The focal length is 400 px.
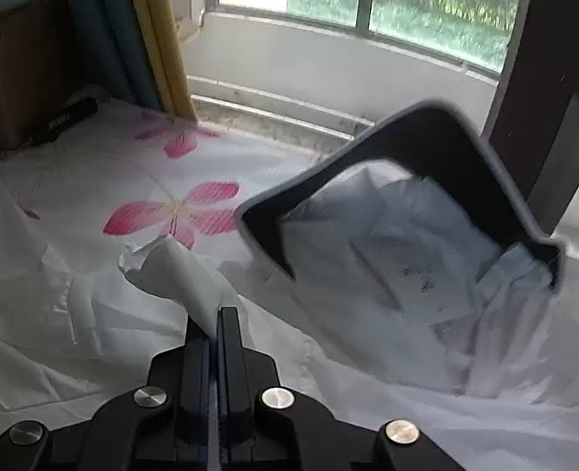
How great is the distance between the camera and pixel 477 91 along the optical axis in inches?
58.10

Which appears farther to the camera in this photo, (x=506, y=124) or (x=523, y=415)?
(x=506, y=124)

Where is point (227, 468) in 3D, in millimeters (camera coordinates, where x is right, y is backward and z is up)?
(-10, -67, -45)

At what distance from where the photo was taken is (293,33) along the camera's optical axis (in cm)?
159.8

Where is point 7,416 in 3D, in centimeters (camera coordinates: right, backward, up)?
(-13.9, -15.2, -9.8)

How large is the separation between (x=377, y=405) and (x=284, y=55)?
1727mm

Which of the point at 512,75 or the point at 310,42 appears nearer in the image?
the point at 512,75

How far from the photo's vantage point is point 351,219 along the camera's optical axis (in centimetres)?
28.8

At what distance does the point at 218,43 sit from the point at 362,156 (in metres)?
1.749

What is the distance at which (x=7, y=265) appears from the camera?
0.226 m

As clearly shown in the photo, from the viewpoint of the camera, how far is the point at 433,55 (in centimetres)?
153.4

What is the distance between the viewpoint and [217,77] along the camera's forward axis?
1.846m

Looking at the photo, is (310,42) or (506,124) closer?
(506,124)

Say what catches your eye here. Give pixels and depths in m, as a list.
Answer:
- bed (495, 448): 0.183 m
- white jacket (8, 308): 0.202 m

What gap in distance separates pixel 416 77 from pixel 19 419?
172.2 cm

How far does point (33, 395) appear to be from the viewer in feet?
0.542

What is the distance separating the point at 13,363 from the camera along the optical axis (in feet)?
0.572

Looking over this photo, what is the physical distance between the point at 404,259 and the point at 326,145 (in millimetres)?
1517
